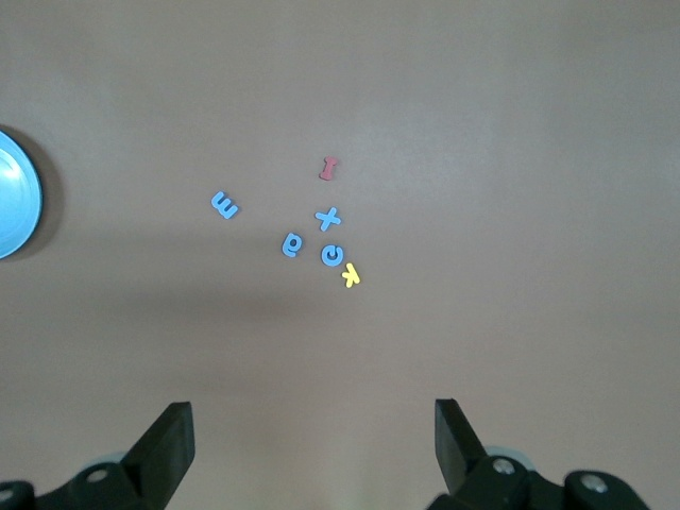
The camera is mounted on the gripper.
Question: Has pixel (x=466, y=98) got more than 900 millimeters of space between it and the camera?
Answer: nope

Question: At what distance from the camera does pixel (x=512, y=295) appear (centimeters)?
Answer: 63.3

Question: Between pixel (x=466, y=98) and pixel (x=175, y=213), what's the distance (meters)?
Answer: 0.451

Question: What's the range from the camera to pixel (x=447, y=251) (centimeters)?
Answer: 61.9

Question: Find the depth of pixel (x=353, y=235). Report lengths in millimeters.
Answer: 611

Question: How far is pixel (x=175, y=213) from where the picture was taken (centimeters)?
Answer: 59.8

